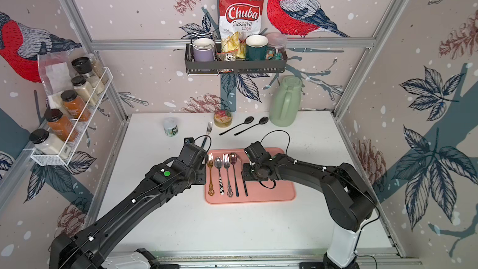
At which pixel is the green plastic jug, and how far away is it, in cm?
(284, 107), 102.2 cm
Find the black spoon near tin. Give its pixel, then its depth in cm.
(250, 119), 120.3 cm
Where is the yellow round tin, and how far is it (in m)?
(222, 118), 1.170 m
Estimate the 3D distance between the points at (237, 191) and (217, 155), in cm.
18.9
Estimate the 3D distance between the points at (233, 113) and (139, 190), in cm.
81.6
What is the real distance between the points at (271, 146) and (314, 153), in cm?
30.0
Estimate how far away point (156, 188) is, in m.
0.502
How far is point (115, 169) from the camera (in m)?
1.031
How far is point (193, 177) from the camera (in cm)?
63.8
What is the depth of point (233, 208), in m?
0.900
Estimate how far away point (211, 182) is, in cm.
96.5
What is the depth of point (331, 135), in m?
1.149
